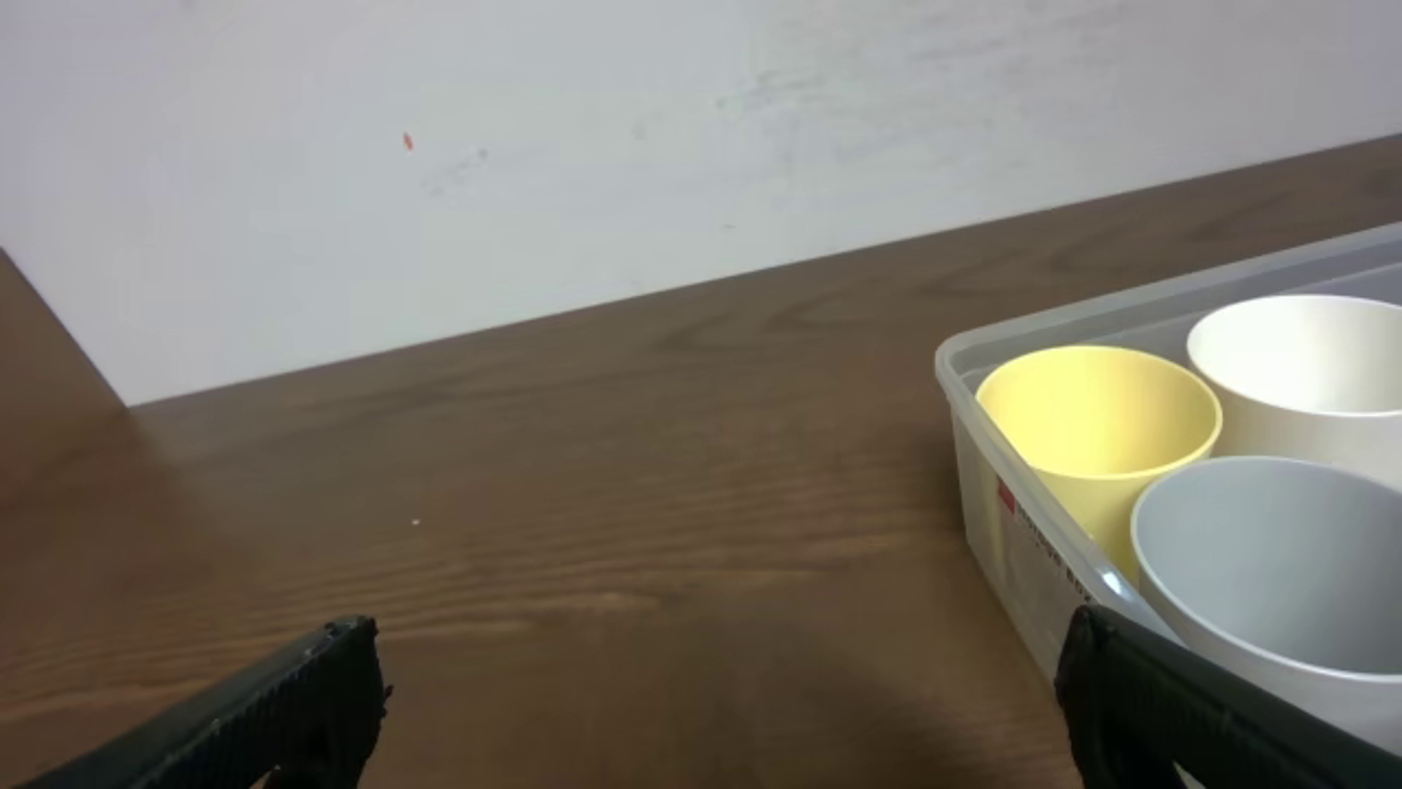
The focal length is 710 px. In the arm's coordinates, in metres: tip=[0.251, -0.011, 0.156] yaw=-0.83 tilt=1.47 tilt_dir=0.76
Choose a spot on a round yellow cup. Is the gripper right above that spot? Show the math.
Round yellow cup: pixel (1107, 415)
Going straight down, the gripper lands: below the picture
Offset right in the picture: about 0.139 m
Offset up in the picture: about 0.167 m
Picture right, in the arm's axes = (cos(yaw), sin(yaw)) = (cos(-0.83), sin(-0.83)) = (0.675, -0.738)
Picture up, in the arm's axes = (-sin(yaw), cos(yaw)) = (0.738, 0.675)
Move = offset right * picture right + offset up * picture up = 0.139 * (0.675, -0.738) + 0.167 * (0.738, 0.675) = (0.217, 0.010) m
Goal = tip + move = (0.251, -0.011) + (0.217, 0.010) = (0.468, -0.001) m
Distance to move = sqrt(0.217^2 + 0.010^2) = 0.217 m
Lined up (within 0.02 m)? 0.217 >= 0.02, so no
